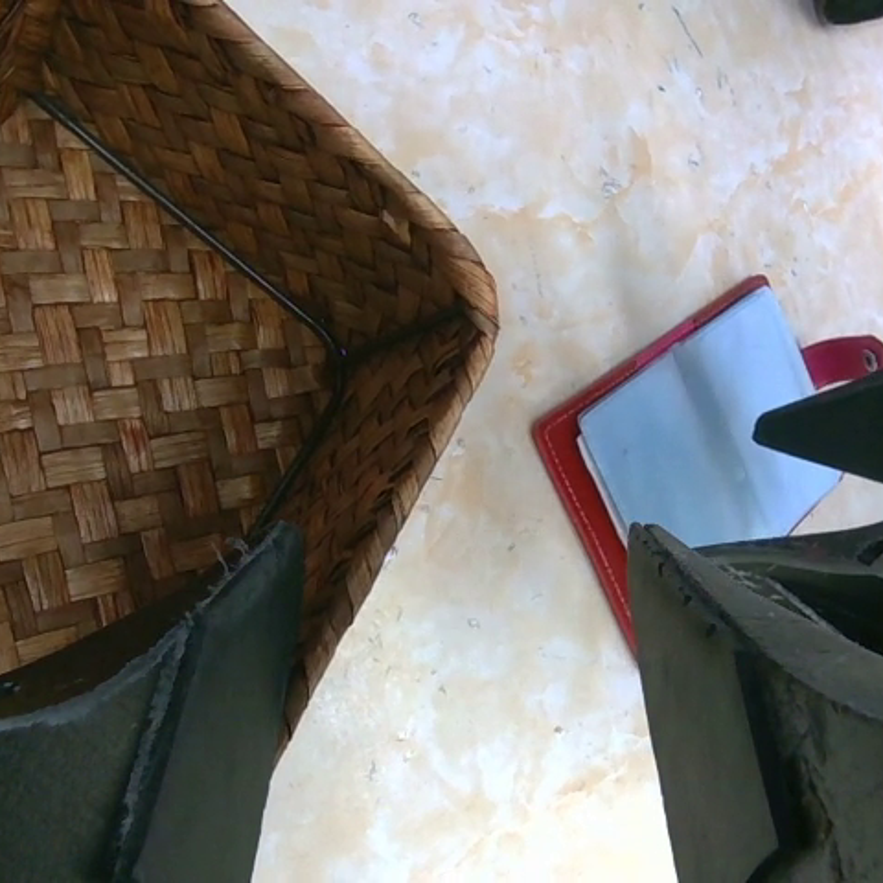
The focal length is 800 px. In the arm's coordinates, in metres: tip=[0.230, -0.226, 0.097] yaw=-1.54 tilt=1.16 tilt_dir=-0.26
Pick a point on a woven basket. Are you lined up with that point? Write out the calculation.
Woven basket: at (10, 396)
Where the gripper would land if lowered straight down: (292, 562)
Error right in the picture ≈ -0.072 m
Error up in the picture ≈ 0.035 m
Picture right, in the arm's axes = (cos(yaw), sin(yaw)) = (cos(-1.54), sin(-1.54)) = (0.031, -1.000)
Picture up, in the arm's axes = (-sin(yaw), cos(yaw)) = (1.000, 0.031)
Move = error right · picture right + error up · picture up = -0.072 · (0.031, -1.000) + 0.035 · (1.000, 0.031) = (0.033, 0.073) m
Goal = tip + move = (0.230, -0.226) + (0.033, 0.073) = (0.263, -0.153) m
Distance to move = √(0.033² + 0.073²) = 0.080 m
Lined up (within 0.02 m)? 0.080 ≥ 0.02, so no
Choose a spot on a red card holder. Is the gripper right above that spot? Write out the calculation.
Red card holder: at (843, 357)
Where the gripper would land if lowered straight down: (292, 562)
Error right in the picture ≈ 0.256 m
Error up in the picture ≈ 0.100 m
Picture right, in the arm's axes = (cos(yaw), sin(yaw)) = (cos(-1.54), sin(-1.54)) = (0.031, -1.000)
Picture up, in the arm's axes = (-sin(yaw), cos(yaw)) = (1.000, 0.031)
Move = error right · picture right + error up · picture up = 0.256 · (0.031, -1.000) + 0.100 · (1.000, 0.031) = (0.108, -0.253) m
Goal = tip + move = (0.230, -0.226) + (0.108, -0.253) = (0.338, -0.479) m
Distance to move = √(0.108² + (-0.253)²) = 0.275 m
Lined up (within 0.02 m)? 0.275 ≥ 0.02, so no
